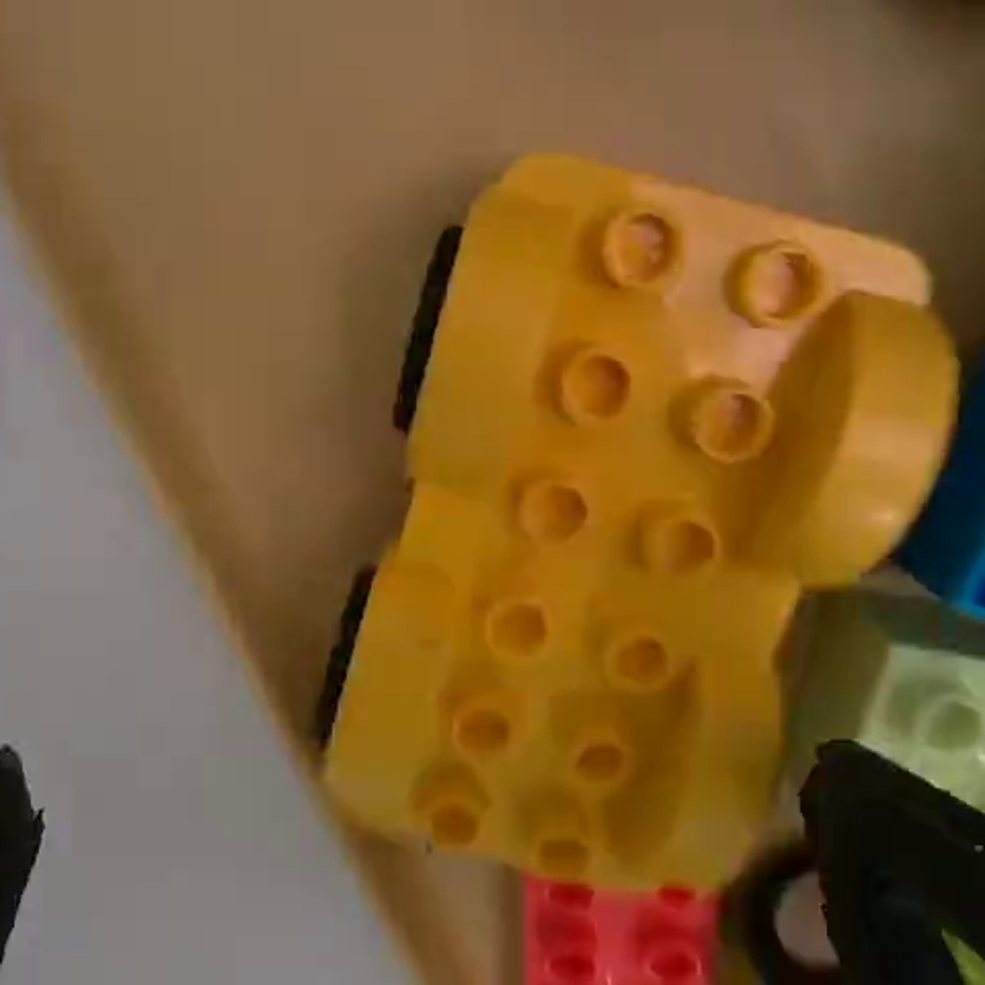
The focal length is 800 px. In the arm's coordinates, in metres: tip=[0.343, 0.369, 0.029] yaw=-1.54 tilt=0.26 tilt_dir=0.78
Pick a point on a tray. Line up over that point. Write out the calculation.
Tray: at (218, 122)
Spot straight below the gripper: (447, 703)
Error right in the image ≈ -0.037 m
Error up in the image ≈ 0.082 m
Image right, in the arm's axes = (cos(yaw), sin(yaw)) = (cos(-1.54), sin(-1.54)) = (0.031, -1.000)
Image up, in the arm's axes = (-sin(yaw), cos(yaw)) = (1.000, 0.031)
Move = error right × image right + error up × image up = -0.037 × (0.031, -1.000) + 0.082 × (1.000, 0.031) = (0.081, 0.040) m
Target = tip + move = (0.343, 0.369) + (0.081, 0.040) = (0.424, 0.409) m
Distance to move = √(0.081² + 0.040²) = 0.090 m
Already lined up (within 0.02 m)? 0.090 ≥ 0.02, so no
